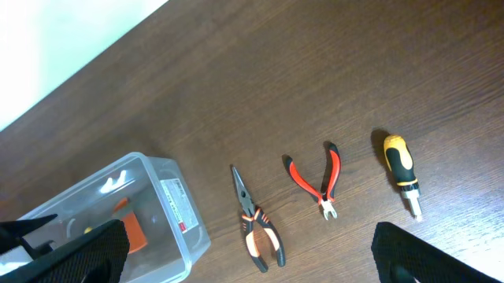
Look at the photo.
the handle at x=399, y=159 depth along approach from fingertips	22 centimetres
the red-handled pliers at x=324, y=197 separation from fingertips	30 centimetres
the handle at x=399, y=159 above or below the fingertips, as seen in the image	above
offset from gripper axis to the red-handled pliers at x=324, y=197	11 centimetres right / 16 centimetres down
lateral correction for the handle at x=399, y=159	19 centimetres right
